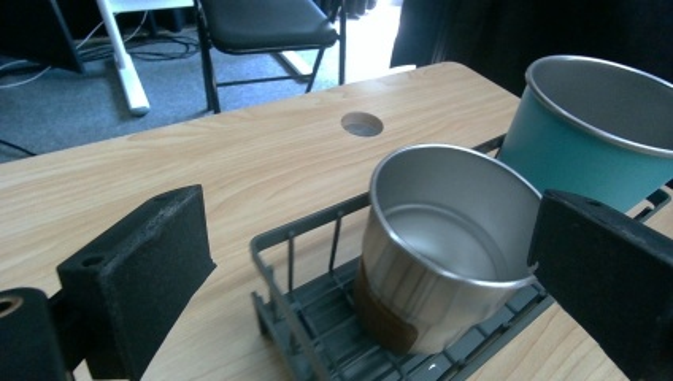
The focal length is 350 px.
Estimate the real-world distance between the surface at x=629, y=340 and the surface at x=243, y=208. Somewhere around 0.267 m.
Which of the surface at x=464, y=45 and the steel cup at x=445, y=238 is the camera farther from? The surface at x=464, y=45, I'd say.
Is the surface at x=643, y=86 or the surface at x=629, y=340 the nearer one? The surface at x=629, y=340, it seems.
Roughly how far is the steel cup at x=445, y=238 from the surface at x=643, y=86 in the actual scene? Straight line: 0.135 m.
what depth is the surface at x=135, y=199 at About 0.291 m.
Checking: how far is the surface at x=243, y=208 from my camera right now? Around 0.296 m.
For the log: distance between the surface at x=464, y=45 and the surface at x=135, y=199? My estimate is 1.472 m.
Relative to the camera, is the surface at x=203, y=151 nearer than the surface at x=630, y=118? Answer yes or no. No
